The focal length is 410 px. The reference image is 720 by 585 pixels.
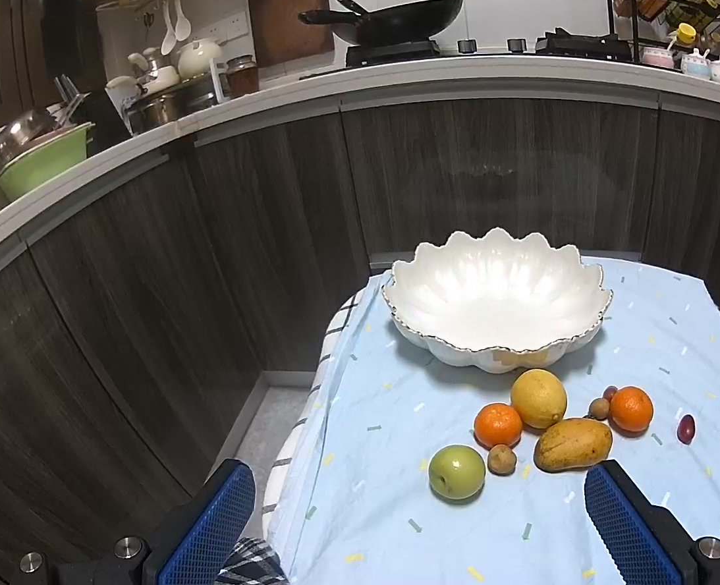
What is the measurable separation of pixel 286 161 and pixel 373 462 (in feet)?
2.05

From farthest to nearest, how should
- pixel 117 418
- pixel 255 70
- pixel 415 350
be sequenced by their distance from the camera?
pixel 255 70 > pixel 117 418 > pixel 415 350

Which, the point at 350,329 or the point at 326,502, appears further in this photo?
the point at 350,329

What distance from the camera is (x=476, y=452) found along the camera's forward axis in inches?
12.51

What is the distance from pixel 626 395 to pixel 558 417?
3.03 inches

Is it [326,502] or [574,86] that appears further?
[574,86]

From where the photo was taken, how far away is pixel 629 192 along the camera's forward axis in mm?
633

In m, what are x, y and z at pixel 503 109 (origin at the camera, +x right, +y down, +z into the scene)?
(0.238, -0.332, 0.631)

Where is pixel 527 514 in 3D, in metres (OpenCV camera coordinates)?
(0.136, 0.184, 0.278)

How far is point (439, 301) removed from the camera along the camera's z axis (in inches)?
21.98

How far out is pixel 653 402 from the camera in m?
0.34

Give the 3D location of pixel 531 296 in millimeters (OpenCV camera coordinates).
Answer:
(240, 2, 536)

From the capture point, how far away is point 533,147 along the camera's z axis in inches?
25.69

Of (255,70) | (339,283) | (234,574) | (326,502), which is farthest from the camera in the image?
(255,70)

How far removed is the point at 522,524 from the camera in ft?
0.90

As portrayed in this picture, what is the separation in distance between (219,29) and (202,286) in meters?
0.93

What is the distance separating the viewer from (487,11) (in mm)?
955

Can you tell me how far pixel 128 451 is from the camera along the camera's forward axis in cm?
63.7

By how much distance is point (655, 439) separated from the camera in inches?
11.87

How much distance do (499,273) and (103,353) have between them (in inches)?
26.81

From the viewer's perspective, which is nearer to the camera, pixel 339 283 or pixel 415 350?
pixel 415 350

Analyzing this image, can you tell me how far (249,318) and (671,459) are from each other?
0.98 m

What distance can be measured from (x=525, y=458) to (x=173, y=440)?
0.73 meters
